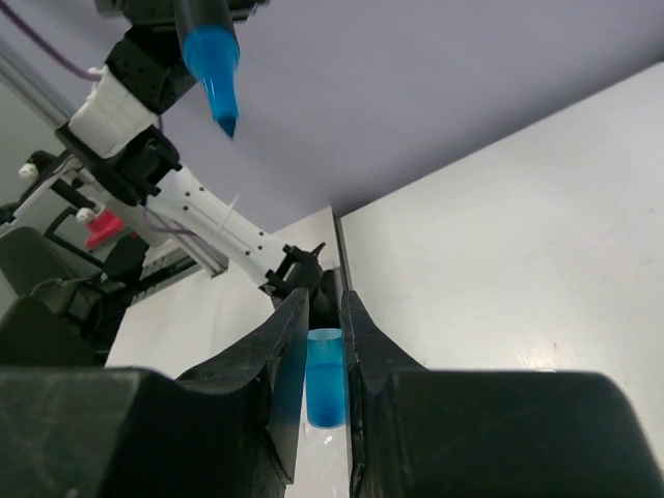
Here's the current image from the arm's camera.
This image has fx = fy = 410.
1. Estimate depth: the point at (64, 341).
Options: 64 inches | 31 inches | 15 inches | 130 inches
64 inches
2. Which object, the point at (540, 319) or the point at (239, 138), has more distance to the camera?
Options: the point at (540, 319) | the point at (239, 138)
the point at (239, 138)
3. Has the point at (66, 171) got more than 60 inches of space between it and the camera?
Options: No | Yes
No
